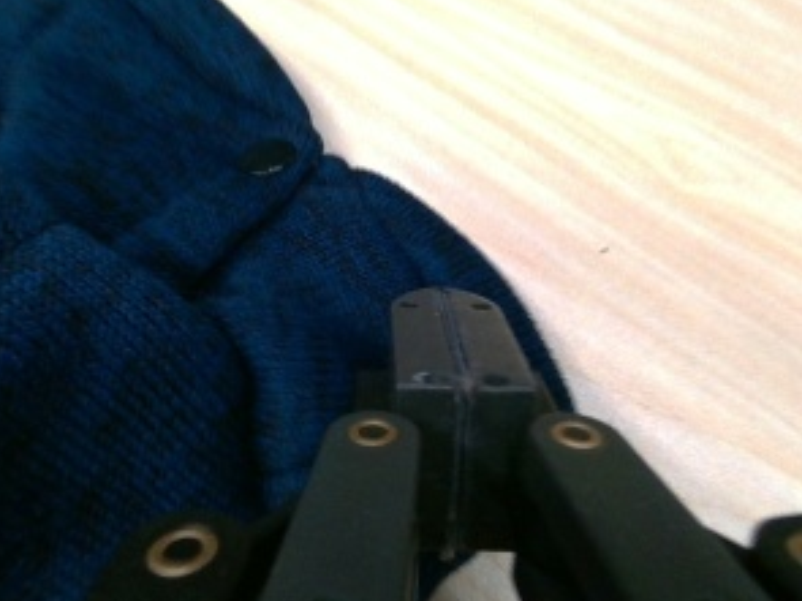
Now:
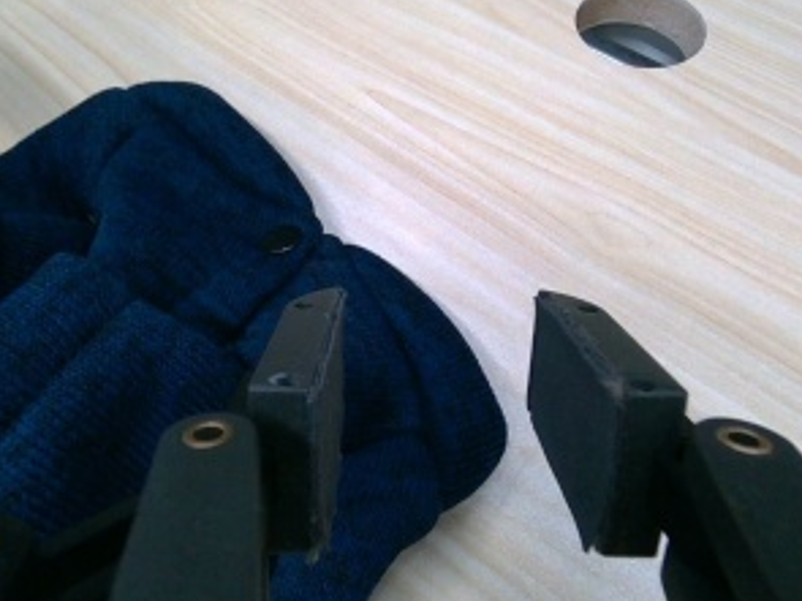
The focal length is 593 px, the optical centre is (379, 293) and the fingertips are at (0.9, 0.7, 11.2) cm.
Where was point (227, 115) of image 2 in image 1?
out of view
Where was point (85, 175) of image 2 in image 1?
out of view
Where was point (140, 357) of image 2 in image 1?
[62, 310]
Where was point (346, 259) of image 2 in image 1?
[355, 187]
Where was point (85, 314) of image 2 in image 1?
out of view
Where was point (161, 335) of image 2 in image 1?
[99, 279]
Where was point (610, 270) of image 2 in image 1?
[689, 212]
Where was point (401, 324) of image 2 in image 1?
[431, 273]
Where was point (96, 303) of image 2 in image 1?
out of view
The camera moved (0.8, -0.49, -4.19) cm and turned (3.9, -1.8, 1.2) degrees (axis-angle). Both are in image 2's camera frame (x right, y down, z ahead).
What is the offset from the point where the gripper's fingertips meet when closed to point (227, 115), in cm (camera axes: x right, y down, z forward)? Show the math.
In image 1: out of view, so can't triangulate
Estimated depth: about 19.2 cm
Right of the camera = (x - centre x) * depth / focal length = (227 - 379) * 19.2 / 593 = -4.9 cm
Down from the camera = (y - centre y) * depth / focal length = (115 - 293) * 19.2 / 593 = -5.8 cm
From the fingertips = (right, down, depth) - fingertips = (-4.9, -5.8, 19.2) - (0.9, 0.7, 11.2) = (-5.8, -6.5, 8.0) cm
Would closing now pinch that exact spot? no
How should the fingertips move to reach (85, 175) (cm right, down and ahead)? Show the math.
In image 1: out of view, so can't triangulate
Estimated depth: about 17.9 cm
Right of the camera = (x - centre x) * depth / focal length = (85 - 379) * 17.9 / 593 = -8.9 cm
Down from the camera = (y - centre y) * depth / focal length = (175 - 293) * 17.9 / 593 = -3.6 cm
From the fingertips = (right, down, depth) - fingertips = (-8.9, -3.6, 17.9) - (0.9, 0.7, 11.2) = (-9.8, -4.3, 6.7) cm
Would closing now pinch that exact spot? no
